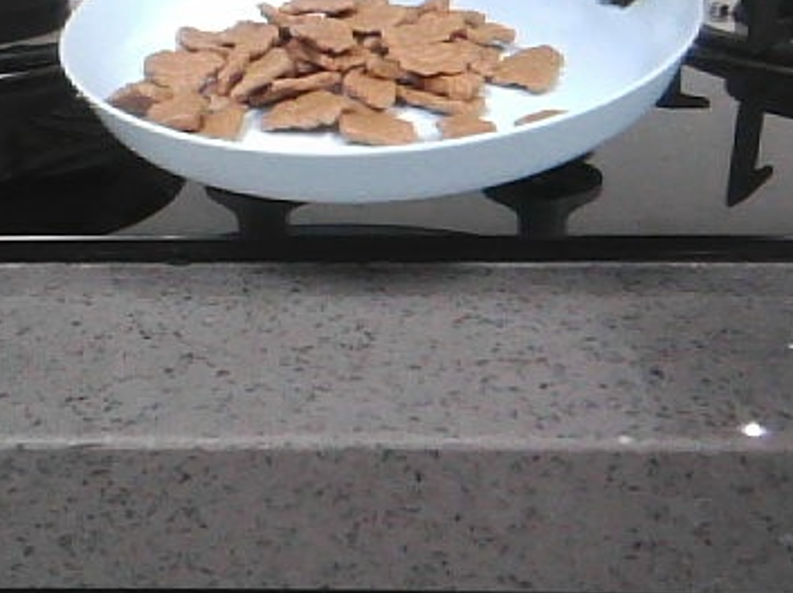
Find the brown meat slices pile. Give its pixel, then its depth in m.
(394, 68), 0.302 m
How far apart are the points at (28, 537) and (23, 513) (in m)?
0.007
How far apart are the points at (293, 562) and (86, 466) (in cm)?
5.0
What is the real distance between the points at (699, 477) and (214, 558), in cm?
10.7
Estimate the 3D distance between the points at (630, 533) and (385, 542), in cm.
5.3
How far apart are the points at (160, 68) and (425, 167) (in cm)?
10.2
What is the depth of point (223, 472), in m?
0.236
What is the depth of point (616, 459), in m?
0.232
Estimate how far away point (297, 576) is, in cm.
24.6
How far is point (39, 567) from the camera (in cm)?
24.6
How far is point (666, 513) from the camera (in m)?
0.238
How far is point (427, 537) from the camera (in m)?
0.241
